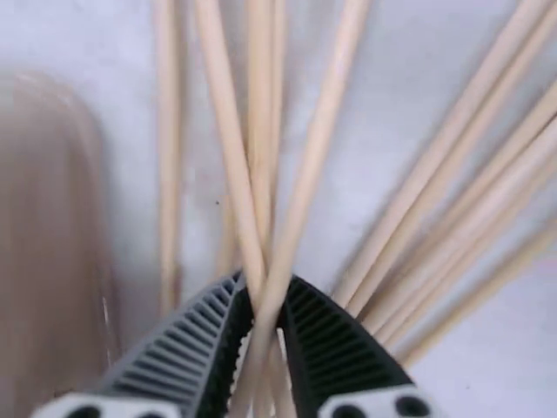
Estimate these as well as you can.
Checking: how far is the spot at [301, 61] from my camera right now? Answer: 11.4 cm
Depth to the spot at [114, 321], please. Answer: 15.9 cm
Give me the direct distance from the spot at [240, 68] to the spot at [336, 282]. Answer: 8.7 cm
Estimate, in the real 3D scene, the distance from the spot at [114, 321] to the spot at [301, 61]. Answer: 12.2 cm
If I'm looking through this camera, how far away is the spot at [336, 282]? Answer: 15.3 cm
